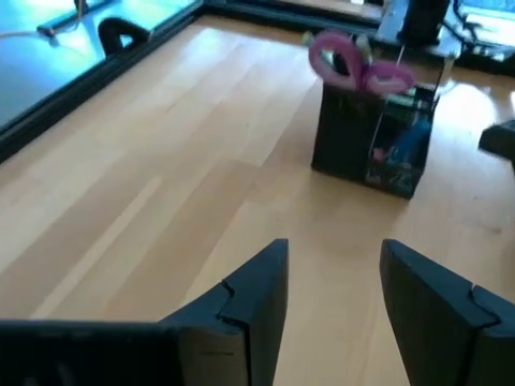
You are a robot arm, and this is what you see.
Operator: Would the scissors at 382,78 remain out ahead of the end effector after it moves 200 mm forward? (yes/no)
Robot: No
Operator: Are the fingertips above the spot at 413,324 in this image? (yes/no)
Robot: Yes.
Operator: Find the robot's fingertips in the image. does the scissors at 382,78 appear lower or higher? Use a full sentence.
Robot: The scissors at 382,78 is higher in the image.
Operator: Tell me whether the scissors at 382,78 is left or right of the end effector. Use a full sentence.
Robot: With the gripper as reference, the scissors at 382,78 sits to the right.
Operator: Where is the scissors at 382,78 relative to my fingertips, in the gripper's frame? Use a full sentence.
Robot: It's 51 mm right, 50 mm up and 165 mm forward in the gripper's frame.
